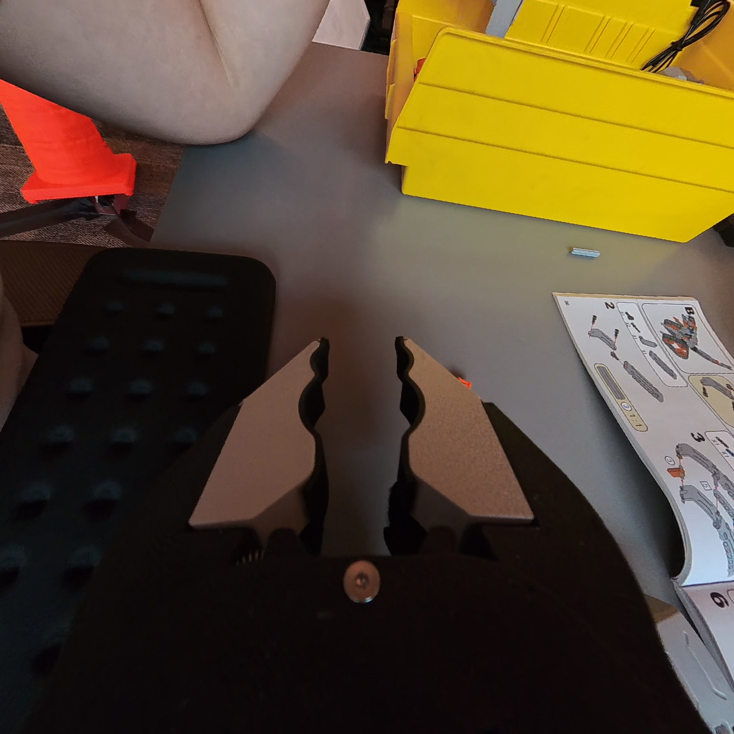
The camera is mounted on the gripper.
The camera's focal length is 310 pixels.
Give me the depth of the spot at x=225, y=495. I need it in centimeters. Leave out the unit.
6.8
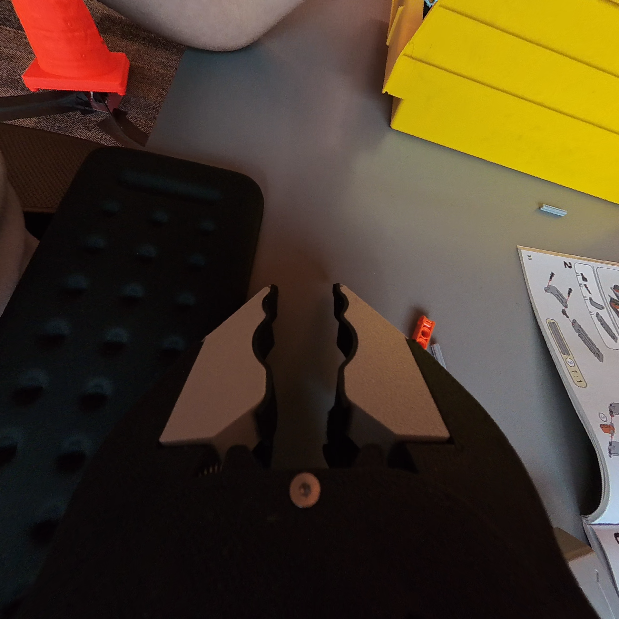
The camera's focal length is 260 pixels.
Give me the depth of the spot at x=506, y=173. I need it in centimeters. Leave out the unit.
23.2
